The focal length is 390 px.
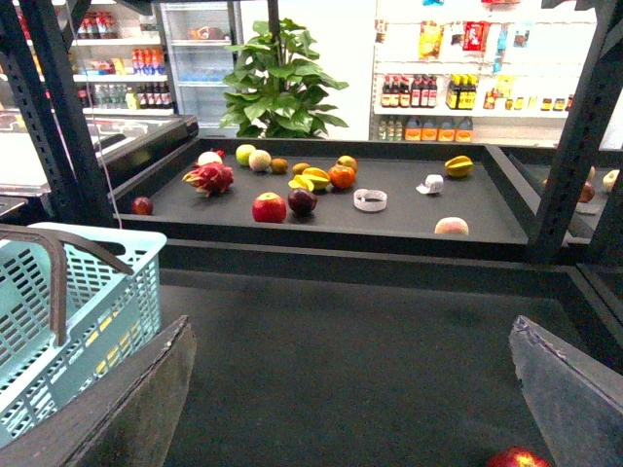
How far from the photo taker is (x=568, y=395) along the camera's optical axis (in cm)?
7.8

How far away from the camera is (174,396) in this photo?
0.088m

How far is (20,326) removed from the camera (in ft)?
2.045

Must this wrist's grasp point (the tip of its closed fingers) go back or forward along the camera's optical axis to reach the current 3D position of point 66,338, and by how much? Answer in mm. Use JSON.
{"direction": "forward", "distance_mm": 318}

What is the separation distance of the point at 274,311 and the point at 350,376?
8.44 inches

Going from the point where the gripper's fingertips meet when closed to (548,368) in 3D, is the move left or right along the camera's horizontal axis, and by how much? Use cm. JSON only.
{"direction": "right", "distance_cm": 4.3}

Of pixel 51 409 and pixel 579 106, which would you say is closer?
pixel 51 409

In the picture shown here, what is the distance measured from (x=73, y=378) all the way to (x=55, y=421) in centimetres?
48.5

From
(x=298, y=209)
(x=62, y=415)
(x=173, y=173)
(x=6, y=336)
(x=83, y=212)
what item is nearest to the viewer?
(x=62, y=415)

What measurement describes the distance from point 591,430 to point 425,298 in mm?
751

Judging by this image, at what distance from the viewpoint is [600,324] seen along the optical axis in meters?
0.641

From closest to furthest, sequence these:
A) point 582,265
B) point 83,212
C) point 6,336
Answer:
point 6,336 → point 582,265 → point 83,212

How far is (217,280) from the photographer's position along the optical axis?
2.876 ft

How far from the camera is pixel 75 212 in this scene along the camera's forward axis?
3.016 feet

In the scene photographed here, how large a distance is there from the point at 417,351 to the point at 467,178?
33.23 inches

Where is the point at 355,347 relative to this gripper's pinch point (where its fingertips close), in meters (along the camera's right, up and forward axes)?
(0.070, -0.172, 0.588)

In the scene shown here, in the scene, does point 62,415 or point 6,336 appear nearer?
point 62,415

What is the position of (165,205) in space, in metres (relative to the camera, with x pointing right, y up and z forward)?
(-0.463, 0.103, 1.227)

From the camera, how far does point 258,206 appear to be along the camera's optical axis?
3.550ft

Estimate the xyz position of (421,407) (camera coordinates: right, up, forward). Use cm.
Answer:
(16.7, -25.7, 58.4)

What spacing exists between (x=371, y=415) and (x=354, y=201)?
713mm

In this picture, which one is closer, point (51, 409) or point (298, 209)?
point (51, 409)

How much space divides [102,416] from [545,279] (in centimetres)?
86.5

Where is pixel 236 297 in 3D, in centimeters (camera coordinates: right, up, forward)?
(-16.1, -12.5, 82.2)

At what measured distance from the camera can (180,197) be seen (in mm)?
1275

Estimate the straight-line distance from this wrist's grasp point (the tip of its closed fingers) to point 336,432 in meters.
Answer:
0.522

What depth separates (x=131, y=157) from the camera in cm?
125.4
